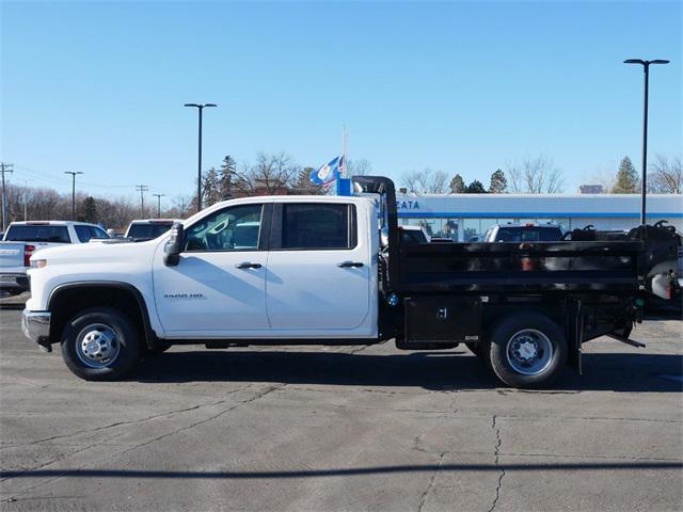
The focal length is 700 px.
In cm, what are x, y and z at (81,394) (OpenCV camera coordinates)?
(-276, 147, 747)

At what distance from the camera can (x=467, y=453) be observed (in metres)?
5.62

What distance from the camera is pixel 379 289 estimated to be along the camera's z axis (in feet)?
25.6

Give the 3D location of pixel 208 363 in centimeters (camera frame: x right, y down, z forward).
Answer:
(-178, 143, 940)

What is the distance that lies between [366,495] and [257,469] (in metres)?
0.93

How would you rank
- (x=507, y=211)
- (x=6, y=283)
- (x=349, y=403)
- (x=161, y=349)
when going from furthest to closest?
(x=507, y=211), (x=6, y=283), (x=161, y=349), (x=349, y=403)

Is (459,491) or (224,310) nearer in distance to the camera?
(459,491)

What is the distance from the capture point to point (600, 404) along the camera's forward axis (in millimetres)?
7211

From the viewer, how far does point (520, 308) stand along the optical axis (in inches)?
312

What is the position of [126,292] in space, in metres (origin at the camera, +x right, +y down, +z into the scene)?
(-2.41, 0.41, 7.88)

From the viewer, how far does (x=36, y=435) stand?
238 inches

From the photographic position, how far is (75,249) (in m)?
7.82

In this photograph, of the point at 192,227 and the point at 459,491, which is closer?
the point at 459,491

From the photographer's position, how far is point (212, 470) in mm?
5203

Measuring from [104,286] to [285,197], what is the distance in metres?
2.23

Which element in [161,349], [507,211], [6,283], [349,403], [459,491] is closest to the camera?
[459,491]

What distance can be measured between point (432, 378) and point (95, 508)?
477cm

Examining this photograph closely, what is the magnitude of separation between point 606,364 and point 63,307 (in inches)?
273

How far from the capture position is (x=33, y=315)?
25.8ft

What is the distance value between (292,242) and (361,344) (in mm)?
1368

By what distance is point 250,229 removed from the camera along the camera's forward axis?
7848 mm

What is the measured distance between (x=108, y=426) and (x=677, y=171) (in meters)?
73.0
